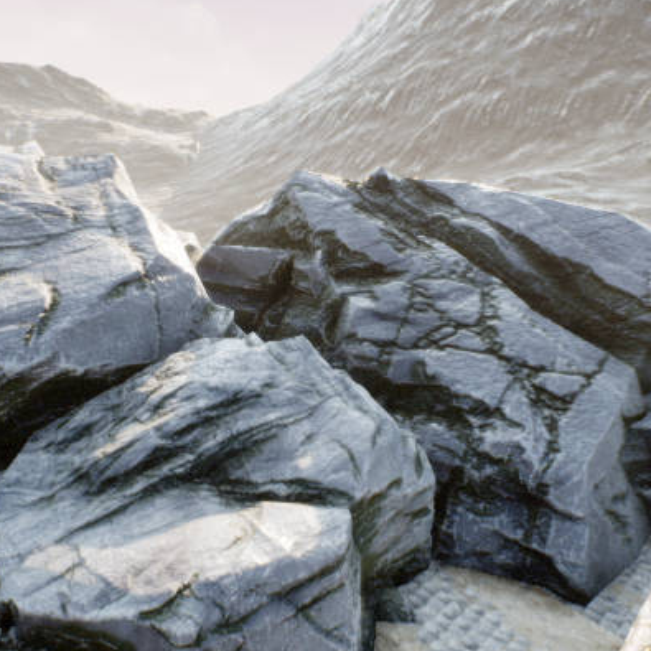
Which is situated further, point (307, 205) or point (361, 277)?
point (307, 205)

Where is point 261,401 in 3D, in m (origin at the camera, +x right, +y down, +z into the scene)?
(-1.20, 1.32, 9.67)

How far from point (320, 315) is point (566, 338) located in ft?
19.2

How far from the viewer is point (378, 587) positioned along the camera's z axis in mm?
9588

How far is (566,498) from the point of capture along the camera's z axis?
10.5 meters

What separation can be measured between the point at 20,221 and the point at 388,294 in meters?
9.28

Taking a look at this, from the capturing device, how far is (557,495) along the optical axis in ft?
34.5

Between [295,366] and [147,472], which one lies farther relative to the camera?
[295,366]

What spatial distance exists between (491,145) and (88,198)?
234ft

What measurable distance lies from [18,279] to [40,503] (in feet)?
15.8

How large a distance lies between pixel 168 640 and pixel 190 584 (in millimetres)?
602

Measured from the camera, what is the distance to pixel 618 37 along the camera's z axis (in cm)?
7811

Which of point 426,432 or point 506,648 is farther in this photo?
point 426,432

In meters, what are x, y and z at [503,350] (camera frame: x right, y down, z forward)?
(3.84, 0.46, 12.29)

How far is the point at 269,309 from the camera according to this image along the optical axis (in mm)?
16200

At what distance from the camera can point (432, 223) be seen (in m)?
16.1

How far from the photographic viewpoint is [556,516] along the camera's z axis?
10.5m

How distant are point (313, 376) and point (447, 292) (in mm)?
4923

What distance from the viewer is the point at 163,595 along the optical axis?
6.34 m

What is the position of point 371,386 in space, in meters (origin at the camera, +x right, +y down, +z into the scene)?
(0.98, 1.32, 12.49)

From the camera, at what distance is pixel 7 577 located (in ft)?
22.8

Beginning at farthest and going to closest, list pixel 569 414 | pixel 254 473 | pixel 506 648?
pixel 569 414 > pixel 506 648 > pixel 254 473

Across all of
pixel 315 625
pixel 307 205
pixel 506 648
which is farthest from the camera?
pixel 307 205
